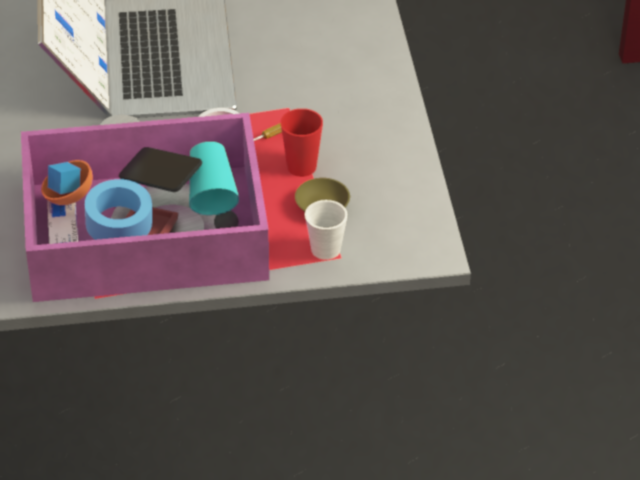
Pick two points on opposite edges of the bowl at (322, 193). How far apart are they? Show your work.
True span ≈ 9.5 cm
Opposite edges: (295, 196), (348, 191)
Apparent span = √((348 - 295)² + (196 - 191)²) = 53 px
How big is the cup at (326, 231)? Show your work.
True span ≈ 10.1 cm
Opposite edges: (326, 200), (326, 259)
Apparent span = 259 - 200 = 59 px
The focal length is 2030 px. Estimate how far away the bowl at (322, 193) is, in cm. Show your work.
Distance from the camera = focal length × true span / apparent span = 2030 × 9.5 / 53 = 363.9 cm
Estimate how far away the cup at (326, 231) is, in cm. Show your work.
Distance from the camera = focal length × true span / apparent span = 2030 × 10.1 / 59 = 347.5 cm
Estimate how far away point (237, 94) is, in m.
3.801
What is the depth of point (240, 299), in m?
3.429
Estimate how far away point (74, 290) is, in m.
3.404
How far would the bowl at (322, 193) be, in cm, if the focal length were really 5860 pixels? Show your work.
Distance from the camera = focal length × true span / apparent span = 5860 × 9.5 / 53 = 1050.4 cm
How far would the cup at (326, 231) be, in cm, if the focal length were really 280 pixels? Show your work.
Distance from the camera = focal length × true span / apparent span = 280 × 10.1 / 59 = 47.9 cm
